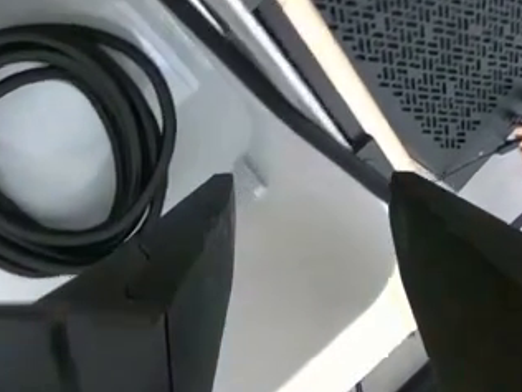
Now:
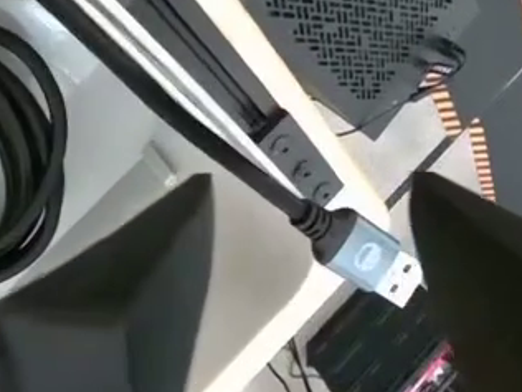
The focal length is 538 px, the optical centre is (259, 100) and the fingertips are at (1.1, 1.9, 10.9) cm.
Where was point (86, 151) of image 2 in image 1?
[188, 159]
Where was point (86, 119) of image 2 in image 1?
[191, 132]
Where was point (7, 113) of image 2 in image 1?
[128, 119]
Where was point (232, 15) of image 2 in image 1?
[324, 48]
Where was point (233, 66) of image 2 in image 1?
[326, 93]
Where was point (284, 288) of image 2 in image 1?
[355, 306]
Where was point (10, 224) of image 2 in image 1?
[117, 217]
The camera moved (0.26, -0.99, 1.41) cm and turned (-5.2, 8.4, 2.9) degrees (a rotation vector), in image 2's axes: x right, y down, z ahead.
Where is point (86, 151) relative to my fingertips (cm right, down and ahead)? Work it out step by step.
In image 1: (188, 159)
Lens distortion: small
Corrected for the turn = (188, 159) rotated by (5.2, -8.4, -2.9) degrees = (108, 117)
Disparity in y = 117 - 151 = -34 px
Pixels from centre = 117 - 100 = 17 px
Depth = (focal length · move down - pixels from centre · move ahead) / disparity = (538 · (-0.99) - 17 · 1.41) / (-34) = (-532.62 - 23.97) / (-34) = -556.59 / (-34) = 16.4 cm
Right of the camera = (x - centre x) · depth / focal length = (86 - 259) · 16.4 / 538 = -5.3 cm
Down from the camera = (y - centre y) · depth / focal length = (151 - 100) · 16.4 / 538 = 1.6 cm
Offset = (right, down, depth) - fingertips = (-5.3, 1.6, 16.4) - (1.1, 1.9, 10.9) = (-6.4, -0.3, 5.5) cm
Would the fingertips close on that exact spot? no
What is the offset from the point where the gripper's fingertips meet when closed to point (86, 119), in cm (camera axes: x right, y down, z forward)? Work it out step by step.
In image 1: (191, 132)
Lens distortion: small
Corrected for the turn = (191, 132) rotated by (5.2, -8.4, -2.9) degrees = (109, 89)
Disparity in y = 89 - 119 = -30 px
Pixels from centre = 89 - 100 = -11 px
Depth = (focal length · move down - pixels from centre · move ahead) / disparity = (538 · (-0.99) - (-11) · 1.41) / (-30) = (-532.62 - (-15.51)) / (-30) = -517.11 / (-30) = 17.2 cm
Right of the camera = (x - centre x) · depth / focal length = (86 - 259) · 17.2 / 538 = -5.5 cm
Down from the camera = (y - centre y) · depth / focal length = (119 - 100) · 17.2 / 538 = 0.6 cm
Offset = (right, down, depth) - fingertips = (-5.5, 0.6, 17.2) - (1.1, 1.9, 10.9) = (-6.6, -1.3, 6.3) cm
Would the fingertips close on that exact spot? no
